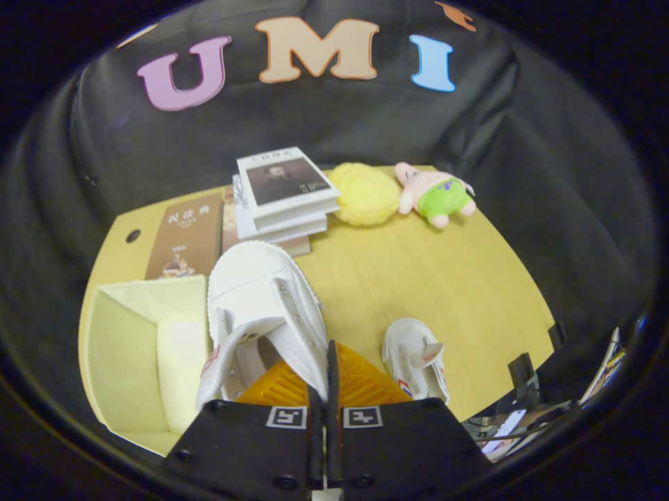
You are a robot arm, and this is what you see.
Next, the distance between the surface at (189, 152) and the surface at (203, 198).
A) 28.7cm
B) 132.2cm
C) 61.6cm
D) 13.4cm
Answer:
A
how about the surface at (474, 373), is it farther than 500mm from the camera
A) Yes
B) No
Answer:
B
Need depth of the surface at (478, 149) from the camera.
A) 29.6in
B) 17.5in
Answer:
A
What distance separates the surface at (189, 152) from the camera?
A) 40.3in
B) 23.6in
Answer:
B
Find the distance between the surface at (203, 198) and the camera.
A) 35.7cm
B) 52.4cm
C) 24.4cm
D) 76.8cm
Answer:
B
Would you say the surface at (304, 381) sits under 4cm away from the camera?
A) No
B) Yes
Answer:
A
